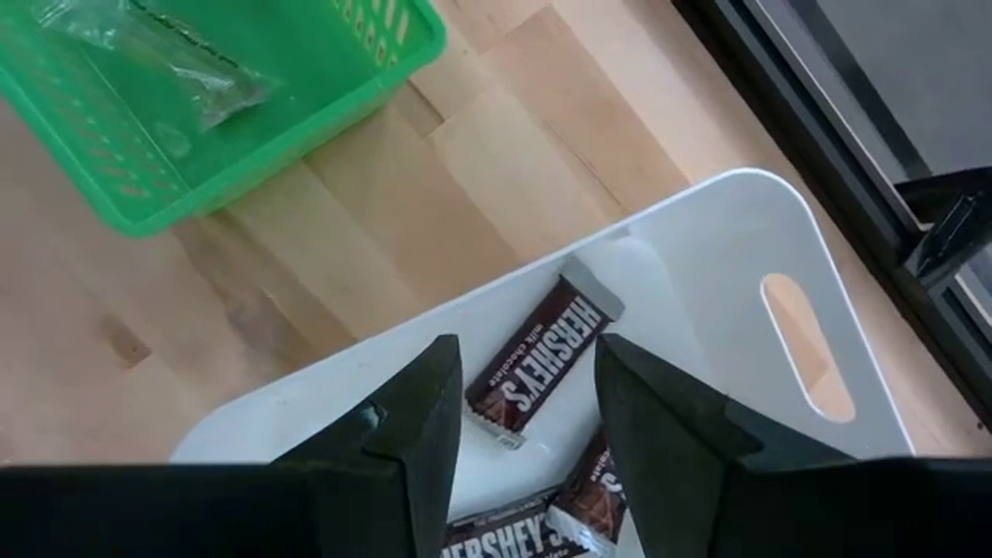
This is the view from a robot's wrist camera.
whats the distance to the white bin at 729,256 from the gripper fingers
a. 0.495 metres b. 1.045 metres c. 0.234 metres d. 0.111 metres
d

